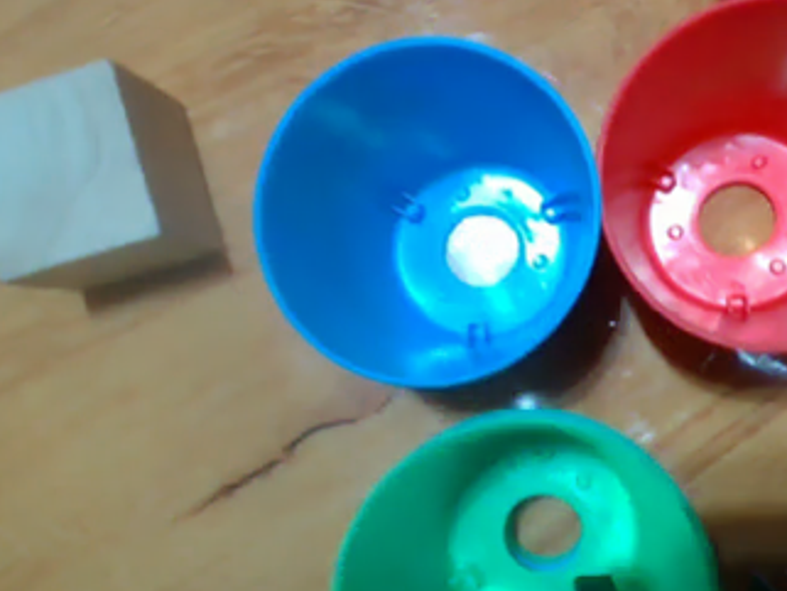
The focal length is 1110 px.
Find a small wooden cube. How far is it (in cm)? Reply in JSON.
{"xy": [77, 155], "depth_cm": 28.3}
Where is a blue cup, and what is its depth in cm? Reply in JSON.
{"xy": [425, 194], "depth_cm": 32.9}
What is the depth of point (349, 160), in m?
0.300
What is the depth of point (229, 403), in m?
0.332
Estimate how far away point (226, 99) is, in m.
0.334
